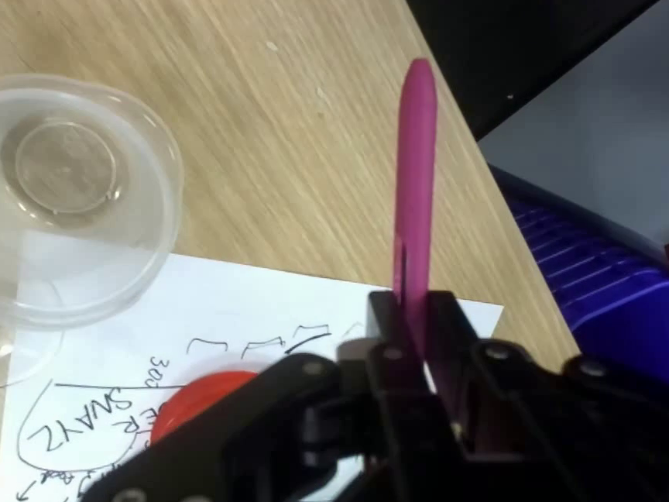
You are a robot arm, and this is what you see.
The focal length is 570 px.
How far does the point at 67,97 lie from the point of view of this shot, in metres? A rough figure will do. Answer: 0.19 m
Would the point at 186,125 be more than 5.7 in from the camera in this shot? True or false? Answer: true
